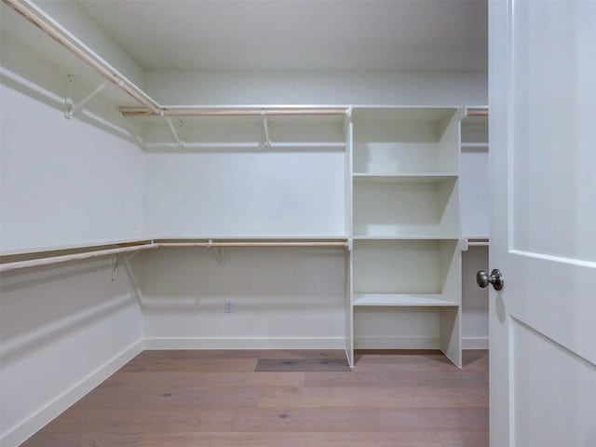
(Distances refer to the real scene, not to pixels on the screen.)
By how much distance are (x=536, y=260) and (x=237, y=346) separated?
7.44 ft

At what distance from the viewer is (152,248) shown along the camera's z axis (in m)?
2.27

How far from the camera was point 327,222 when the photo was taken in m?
2.44

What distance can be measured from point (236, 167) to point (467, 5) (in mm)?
1922

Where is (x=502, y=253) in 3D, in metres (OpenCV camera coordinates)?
(0.64, 0.09, 0.90)

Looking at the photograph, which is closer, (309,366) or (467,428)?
(467,428)

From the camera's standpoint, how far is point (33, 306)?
4.85 feet

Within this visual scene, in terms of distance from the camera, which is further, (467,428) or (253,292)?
(253,292)

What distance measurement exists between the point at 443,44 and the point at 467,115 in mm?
555

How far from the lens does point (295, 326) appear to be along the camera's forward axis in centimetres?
247

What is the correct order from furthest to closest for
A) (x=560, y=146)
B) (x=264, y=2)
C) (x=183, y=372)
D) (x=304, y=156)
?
(x=304, y=156) > (x=183, y=372) > (x=264, y=2) > (x=560, y=146)

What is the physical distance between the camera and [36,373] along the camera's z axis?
1493 mm

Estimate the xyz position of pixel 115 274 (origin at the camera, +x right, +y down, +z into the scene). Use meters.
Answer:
(-1.32, 0.37, 2.08)

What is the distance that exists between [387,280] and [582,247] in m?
1.89

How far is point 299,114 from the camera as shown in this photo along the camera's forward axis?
7.09ft

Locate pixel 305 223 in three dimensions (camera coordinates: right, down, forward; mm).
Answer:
(68, 4, 2441)

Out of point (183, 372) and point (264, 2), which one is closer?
point (264, 2)

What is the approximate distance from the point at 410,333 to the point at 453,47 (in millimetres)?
2307

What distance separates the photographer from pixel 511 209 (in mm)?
859

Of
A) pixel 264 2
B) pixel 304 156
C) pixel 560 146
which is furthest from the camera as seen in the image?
pixel 304 156

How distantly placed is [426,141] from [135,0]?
228 cm

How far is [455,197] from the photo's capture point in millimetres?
2160

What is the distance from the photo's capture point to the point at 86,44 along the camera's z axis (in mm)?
1827
